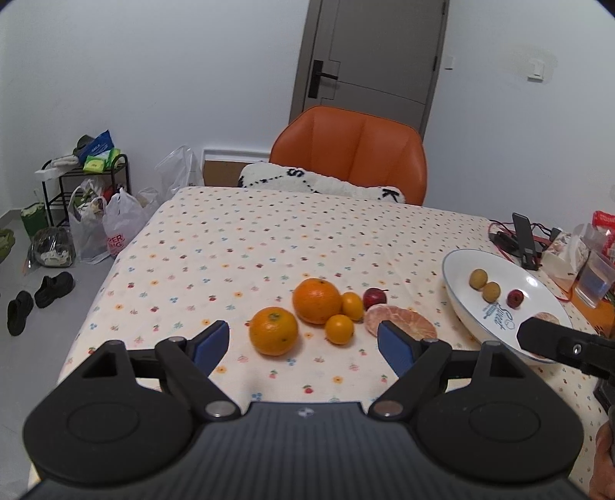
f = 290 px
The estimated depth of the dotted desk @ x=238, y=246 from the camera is 0.344m.
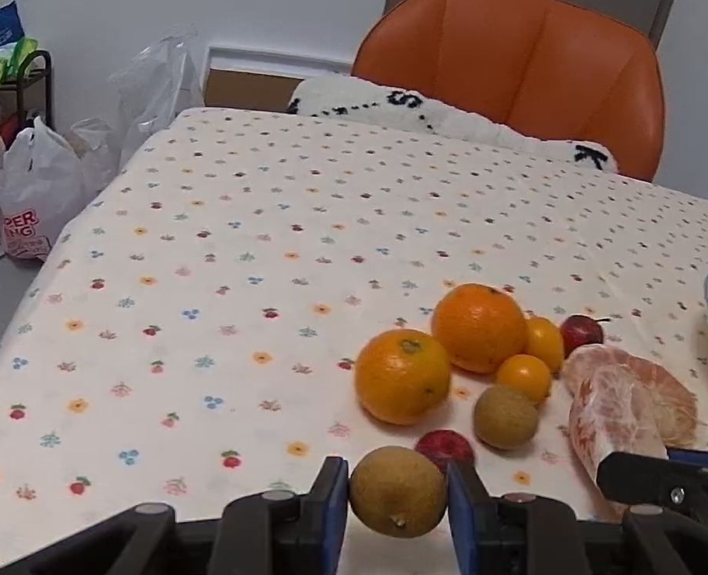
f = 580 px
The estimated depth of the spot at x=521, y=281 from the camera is 0.341m.
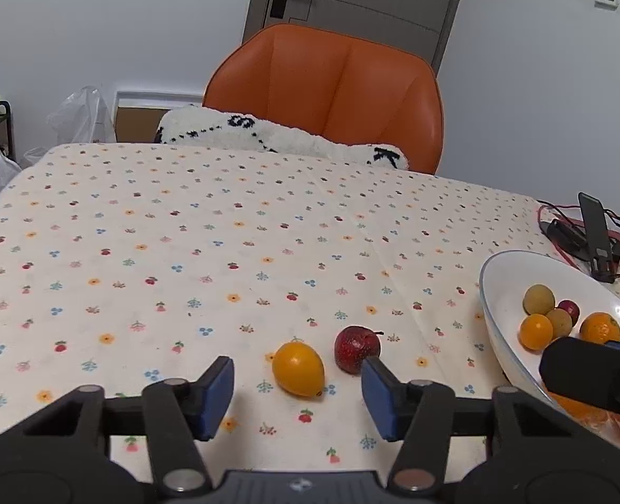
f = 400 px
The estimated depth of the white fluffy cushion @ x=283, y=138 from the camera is 0.701m.
